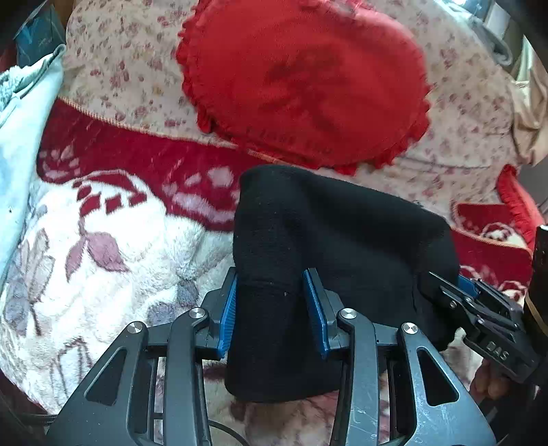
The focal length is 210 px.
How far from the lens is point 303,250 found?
12.6 centimetres

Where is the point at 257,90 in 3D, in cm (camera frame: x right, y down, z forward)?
(-1.8, -17.9, 23.9)

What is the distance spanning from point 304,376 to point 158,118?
1.444ft

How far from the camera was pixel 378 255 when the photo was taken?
5.61 inches

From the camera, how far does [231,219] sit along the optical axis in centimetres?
19.2

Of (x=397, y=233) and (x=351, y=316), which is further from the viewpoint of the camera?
(x=397, y=233)

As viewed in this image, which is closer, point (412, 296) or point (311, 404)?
point (311, 404)

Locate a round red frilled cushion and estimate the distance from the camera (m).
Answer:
(305, 82), 0.227 m

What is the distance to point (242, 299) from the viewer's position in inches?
4.10

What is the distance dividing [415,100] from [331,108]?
15.0 centimetres

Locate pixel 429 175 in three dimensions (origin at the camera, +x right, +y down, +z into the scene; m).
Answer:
(0.382, -0.120, 0.397)

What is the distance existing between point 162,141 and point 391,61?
336 millimetres

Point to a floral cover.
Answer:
(113, 62)

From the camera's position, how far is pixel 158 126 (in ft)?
1.04

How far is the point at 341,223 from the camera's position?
13.8 cm

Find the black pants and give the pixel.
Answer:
(336,240)

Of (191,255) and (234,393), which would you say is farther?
(191,255)

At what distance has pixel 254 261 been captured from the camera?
113 mm

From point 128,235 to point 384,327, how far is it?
0.652ft

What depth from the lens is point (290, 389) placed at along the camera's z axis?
3.58 inches
